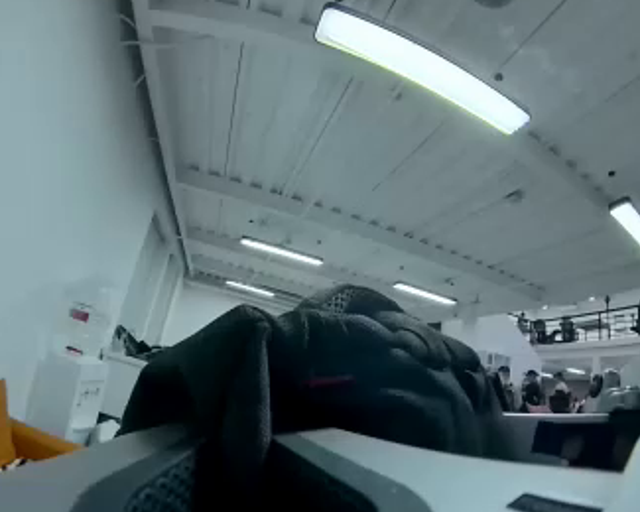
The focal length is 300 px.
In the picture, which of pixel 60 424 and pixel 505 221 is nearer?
pixel 60 424

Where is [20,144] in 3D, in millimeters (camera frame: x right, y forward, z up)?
(-1159, 773, 485)

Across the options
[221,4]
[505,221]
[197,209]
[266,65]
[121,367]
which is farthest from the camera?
[197,209]

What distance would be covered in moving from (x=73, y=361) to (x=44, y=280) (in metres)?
0.484

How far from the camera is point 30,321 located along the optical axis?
105.1cm

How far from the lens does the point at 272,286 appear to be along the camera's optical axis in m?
5.274

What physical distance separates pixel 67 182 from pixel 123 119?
724mm

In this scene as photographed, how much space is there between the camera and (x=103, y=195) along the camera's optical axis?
167.2 centimetres

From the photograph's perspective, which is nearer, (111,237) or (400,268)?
(111,237)

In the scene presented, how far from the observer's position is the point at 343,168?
108.54 inches

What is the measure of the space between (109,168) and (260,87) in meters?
1.219

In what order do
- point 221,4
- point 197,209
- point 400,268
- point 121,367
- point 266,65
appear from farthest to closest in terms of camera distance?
point 400,268 > point 197,209 > point 121,367 > point 266,65 > point 221,4

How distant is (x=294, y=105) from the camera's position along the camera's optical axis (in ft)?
6.884

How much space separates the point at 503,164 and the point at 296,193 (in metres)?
1.997

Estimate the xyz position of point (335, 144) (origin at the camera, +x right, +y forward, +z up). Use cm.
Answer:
(15.4, 246.5, 92.7)

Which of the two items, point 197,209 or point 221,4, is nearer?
point 221,4

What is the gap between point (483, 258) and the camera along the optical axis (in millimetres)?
4020

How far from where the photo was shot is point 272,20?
1406mm

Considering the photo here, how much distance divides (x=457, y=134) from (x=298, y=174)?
4.844ft

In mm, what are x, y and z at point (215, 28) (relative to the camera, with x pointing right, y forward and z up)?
(-490, 1326, 1248)

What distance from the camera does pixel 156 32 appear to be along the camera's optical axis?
4.410 feet

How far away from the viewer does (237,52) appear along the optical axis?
1671 millimetres

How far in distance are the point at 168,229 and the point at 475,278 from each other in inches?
178.50
